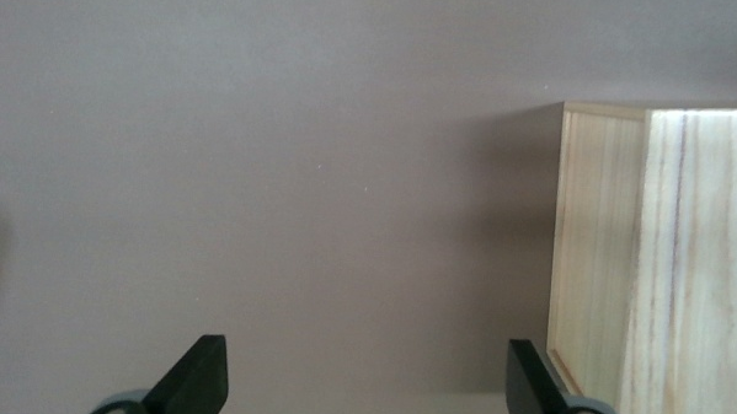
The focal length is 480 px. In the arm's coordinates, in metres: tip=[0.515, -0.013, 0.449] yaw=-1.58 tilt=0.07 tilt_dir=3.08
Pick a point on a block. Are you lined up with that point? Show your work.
Block: at (668, 299)
Going straight down, the gripper lands at: (390, 178)
Error right in the picture ~ 0.249 m
Error up in the picture ~ -0.085 m
Picture right, in the arm's axes = (cos(yaw), sin(yaw)) = (cos(-1.58), sin(-1.58)) = (-0.009, -1.000)
Picture up, in the arm's axes = (-sin(yaw), cos(yaw)) = (1.000, -0.009)
Move = error right * picture right + error up * picture up = 0.249 * (-0.009, -1.000) + (-0.085) * (1.000, -0.009) = (-0.087, -0.248) m
Goal = tip + move = (0.515, -0.013) + (-0.087, -0.248) = (0.428, -0.261) m
Length of the move = sqrt((-0.087)**2 + (-0.248)**2) = 0.263 m
Lined up (within 0.02 m)? 0.263 >= 0.02, so no
